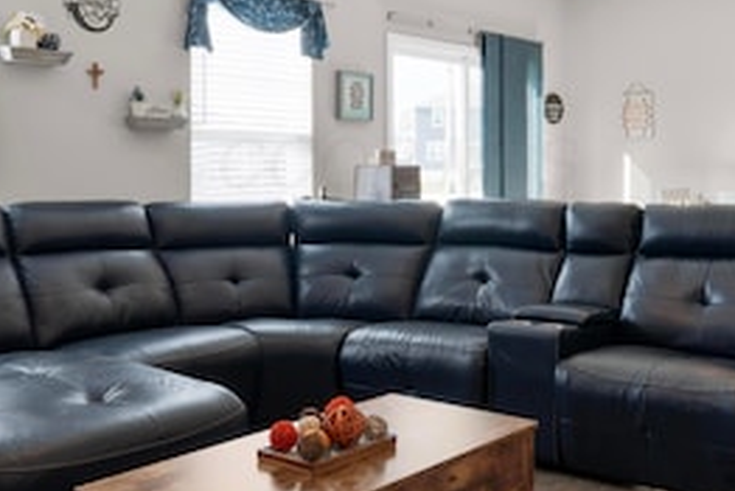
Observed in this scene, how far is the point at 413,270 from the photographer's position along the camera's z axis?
4.34 m

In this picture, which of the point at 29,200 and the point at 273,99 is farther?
the point at 273,99

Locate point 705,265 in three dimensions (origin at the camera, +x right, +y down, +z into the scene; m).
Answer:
(1.31, 0.07, 3.60)

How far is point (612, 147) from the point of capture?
24.0 feet

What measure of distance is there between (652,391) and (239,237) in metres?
2.01

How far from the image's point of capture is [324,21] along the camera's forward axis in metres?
5.34

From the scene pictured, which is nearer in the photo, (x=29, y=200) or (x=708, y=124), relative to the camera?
(x=29, y=200)

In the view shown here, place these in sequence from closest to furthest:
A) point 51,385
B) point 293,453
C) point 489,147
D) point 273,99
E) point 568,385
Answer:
point 293,453 → point 51,385 → point 568,385 → point 273,99 → point 489,147

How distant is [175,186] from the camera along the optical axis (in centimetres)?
472

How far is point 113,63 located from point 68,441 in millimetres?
2377

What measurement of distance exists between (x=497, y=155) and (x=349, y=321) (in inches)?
110

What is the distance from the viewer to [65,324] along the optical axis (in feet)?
12.0

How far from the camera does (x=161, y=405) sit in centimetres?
274

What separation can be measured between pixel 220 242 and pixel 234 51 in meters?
1.21

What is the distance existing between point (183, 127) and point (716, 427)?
2.89 meters

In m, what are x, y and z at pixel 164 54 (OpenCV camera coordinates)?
(-1.00, -0.95, 4.59)

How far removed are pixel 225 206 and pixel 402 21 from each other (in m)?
2.16

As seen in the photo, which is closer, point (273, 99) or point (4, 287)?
point (4, 287)

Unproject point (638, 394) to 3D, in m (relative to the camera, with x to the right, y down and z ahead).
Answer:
(0.93, 0.50, 3.24)

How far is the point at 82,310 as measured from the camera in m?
3.71

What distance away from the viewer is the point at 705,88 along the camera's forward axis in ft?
22.2

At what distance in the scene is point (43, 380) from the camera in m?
2.94

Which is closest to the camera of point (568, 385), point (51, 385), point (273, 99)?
point (51, 385)
